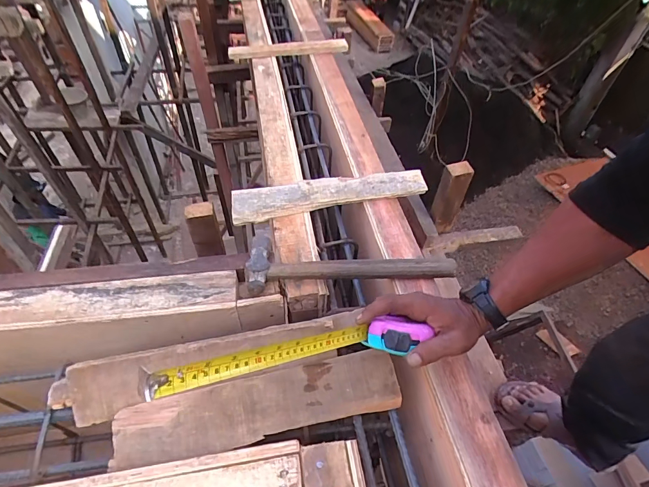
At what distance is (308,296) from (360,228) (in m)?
0.220

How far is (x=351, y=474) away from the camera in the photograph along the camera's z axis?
1.346 feet

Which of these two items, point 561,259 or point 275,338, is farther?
point 275,338

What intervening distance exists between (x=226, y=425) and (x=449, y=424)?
0.876 ft

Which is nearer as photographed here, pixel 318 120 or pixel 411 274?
pixel 411 274

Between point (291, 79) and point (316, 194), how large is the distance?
66.7 cm

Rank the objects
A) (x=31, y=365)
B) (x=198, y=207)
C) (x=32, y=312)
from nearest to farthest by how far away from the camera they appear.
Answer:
(x=32, y=312)
(x=31, y=365)
(x=198, y=207)

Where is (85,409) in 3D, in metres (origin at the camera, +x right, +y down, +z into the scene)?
(-0.289, 0.200, 0.451)

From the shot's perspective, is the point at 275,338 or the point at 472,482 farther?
the point at 275,338

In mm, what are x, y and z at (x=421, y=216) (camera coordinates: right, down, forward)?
(293, -83, 1131)

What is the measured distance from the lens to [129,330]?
53.7cm

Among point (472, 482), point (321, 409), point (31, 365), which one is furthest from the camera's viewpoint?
point (31, 365)

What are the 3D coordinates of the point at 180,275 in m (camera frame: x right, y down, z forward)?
(-0.215, 0.048, 0.559)

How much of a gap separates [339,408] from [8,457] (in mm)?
708

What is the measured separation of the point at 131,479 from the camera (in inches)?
15.93

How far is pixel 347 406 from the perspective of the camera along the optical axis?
468mm

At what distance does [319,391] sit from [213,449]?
141mm

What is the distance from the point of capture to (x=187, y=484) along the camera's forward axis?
40.4 cm

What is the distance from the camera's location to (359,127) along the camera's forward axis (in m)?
0.845

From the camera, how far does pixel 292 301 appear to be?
0.563 m

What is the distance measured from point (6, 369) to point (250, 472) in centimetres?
44.0

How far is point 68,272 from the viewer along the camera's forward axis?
55.1 centimetres

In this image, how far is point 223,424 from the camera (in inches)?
17.78
